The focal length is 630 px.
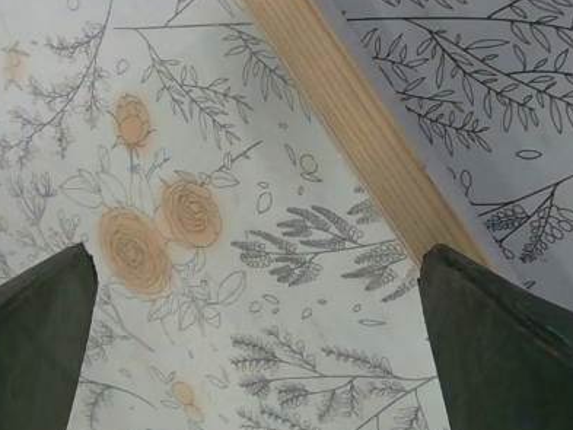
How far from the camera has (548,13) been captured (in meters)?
0.140

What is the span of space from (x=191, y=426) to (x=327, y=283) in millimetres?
113

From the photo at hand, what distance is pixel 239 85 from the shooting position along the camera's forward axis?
0.633 ft

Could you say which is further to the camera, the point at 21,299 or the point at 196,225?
the point at 196,225

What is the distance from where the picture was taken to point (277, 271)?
215 millimetres

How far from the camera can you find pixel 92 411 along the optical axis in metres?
0.319

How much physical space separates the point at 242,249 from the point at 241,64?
0.212 feet

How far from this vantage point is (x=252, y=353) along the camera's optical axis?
23.6cm

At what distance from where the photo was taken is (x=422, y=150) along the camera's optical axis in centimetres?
16.8

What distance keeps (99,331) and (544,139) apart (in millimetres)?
213

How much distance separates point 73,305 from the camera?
0.431 ft

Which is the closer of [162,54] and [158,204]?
[162,54]

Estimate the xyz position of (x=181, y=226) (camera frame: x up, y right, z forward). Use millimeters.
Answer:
(-4, -39, 232)

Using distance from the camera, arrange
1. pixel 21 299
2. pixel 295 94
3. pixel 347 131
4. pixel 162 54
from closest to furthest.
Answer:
1. pixel 21 299
2. pixel 347 131
3. pixel 295 94
4. pixel 162 54

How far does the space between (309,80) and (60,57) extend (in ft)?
0.387

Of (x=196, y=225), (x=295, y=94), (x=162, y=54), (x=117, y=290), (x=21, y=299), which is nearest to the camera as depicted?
(x=21, y=299)

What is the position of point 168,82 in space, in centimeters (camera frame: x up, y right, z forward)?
(4.5, -4.0, 20.8)

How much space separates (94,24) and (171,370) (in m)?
0.145

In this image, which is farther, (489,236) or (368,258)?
(368,258)

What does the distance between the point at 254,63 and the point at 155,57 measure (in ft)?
0.133

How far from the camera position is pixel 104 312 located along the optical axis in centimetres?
28.1

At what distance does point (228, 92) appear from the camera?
19.6 cm

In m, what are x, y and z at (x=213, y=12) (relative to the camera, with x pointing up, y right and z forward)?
(0.062, -0.022, 0.188)
